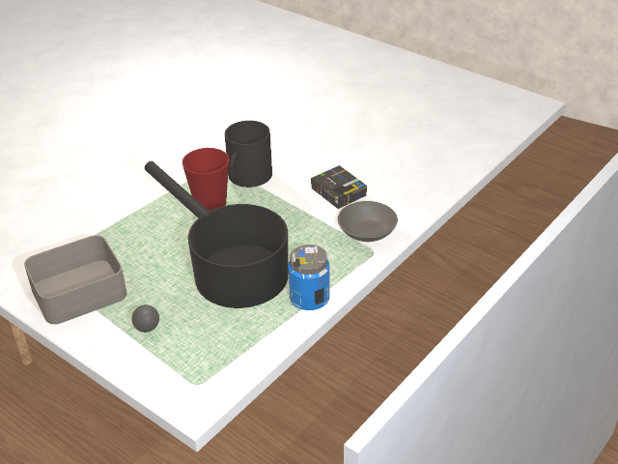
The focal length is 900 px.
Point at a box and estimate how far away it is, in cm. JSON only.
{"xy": [338, 187], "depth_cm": 173.9}
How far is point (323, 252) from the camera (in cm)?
147.7
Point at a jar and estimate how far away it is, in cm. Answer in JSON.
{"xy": [309, 277], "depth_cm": 145.7}
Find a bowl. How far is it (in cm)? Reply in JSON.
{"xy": [367, 220], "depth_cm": 169.0}
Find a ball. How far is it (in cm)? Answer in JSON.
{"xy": [145, 318], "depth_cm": 144.9}
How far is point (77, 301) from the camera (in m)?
1.49
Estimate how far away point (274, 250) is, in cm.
161.9
